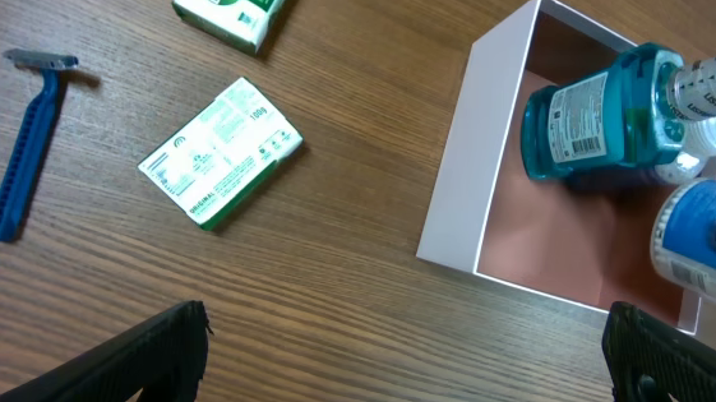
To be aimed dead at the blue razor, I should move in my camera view up.
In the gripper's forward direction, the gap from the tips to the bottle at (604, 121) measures 19 centimetres.
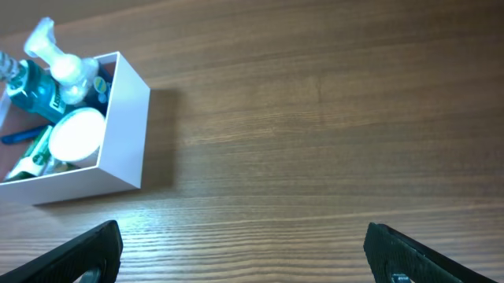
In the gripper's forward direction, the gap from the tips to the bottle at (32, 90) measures 25 centimetres.
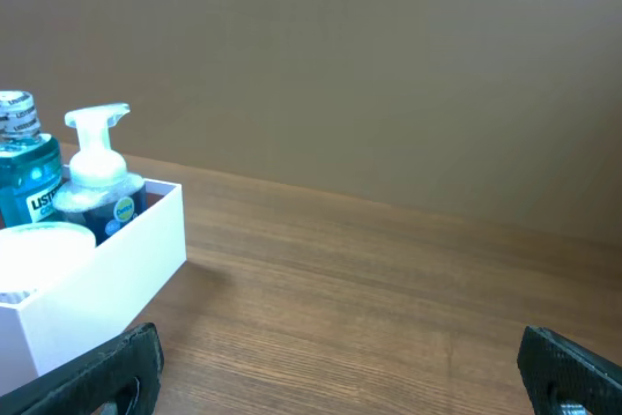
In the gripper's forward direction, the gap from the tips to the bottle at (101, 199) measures 21 centimetres.
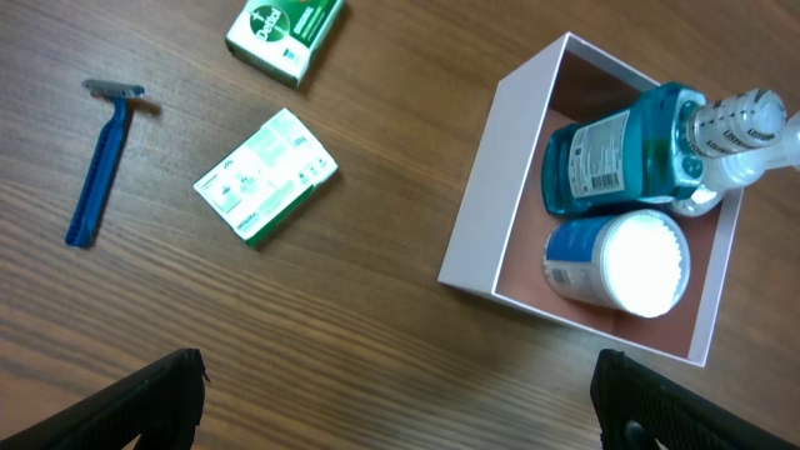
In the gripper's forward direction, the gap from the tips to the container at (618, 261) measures 18 centimetres.
